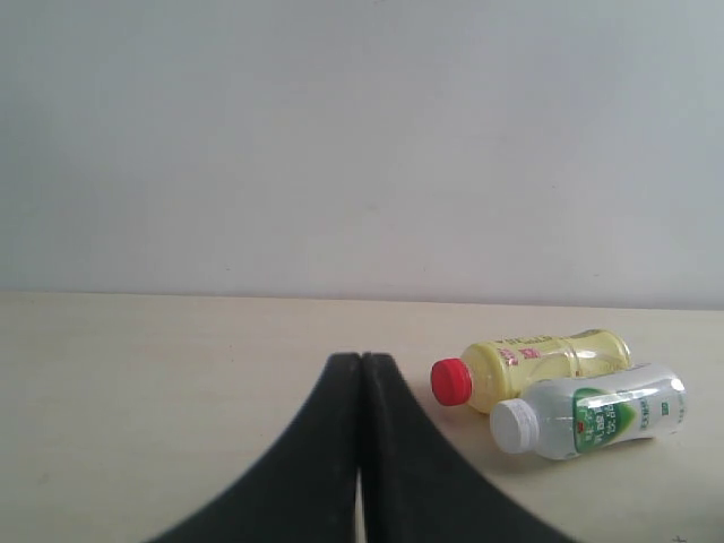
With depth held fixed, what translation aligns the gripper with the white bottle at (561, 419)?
155 mm to the right and 207 mm down
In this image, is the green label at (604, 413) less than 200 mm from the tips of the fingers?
no
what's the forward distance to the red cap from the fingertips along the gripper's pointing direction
317 mm
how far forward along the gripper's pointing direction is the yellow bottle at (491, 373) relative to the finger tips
318 mm
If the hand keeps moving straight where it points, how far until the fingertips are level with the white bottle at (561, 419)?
261 mm
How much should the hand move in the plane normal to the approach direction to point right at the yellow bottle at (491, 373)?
114 mm to the right and 204 mm down
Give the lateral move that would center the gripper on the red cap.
78 mm to the right
